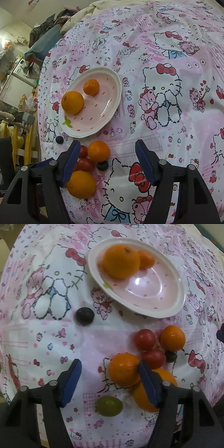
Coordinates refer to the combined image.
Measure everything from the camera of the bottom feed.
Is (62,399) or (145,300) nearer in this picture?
(62,399)

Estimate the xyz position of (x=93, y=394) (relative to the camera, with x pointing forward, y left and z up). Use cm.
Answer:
(12.3, 2.3, -7.4)

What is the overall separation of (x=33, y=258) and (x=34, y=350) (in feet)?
0.573

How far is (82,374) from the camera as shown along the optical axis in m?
0.123

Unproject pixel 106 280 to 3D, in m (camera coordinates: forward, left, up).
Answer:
(0.157, 0.009, 0.088)

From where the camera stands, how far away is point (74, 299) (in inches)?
5.41

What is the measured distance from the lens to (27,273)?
0.402 feet

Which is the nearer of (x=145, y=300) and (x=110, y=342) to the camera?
(x=110, y=342)

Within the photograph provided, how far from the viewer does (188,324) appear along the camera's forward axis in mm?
185

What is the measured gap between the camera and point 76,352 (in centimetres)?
12.7

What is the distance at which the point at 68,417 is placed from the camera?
0.341 ft

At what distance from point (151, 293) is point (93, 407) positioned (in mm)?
210

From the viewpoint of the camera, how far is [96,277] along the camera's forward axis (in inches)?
5.35

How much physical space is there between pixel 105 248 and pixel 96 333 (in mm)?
166

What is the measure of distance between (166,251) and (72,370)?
1.206ft

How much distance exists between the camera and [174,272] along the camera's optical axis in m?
0.190
